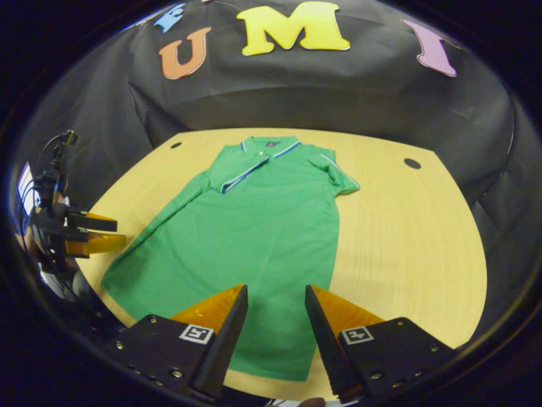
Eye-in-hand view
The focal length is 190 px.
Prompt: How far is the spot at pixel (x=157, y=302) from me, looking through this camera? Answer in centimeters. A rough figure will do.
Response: It's roughly 20 cm from the lens.

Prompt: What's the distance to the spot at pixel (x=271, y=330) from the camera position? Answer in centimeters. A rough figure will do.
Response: It's 17 cm away.

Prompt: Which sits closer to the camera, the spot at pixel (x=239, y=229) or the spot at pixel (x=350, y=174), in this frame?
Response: The spot at pixel (x=239, y=229), by the look of it.

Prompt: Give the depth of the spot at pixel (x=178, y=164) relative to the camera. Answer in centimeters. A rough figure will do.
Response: Looks like 51 cm.

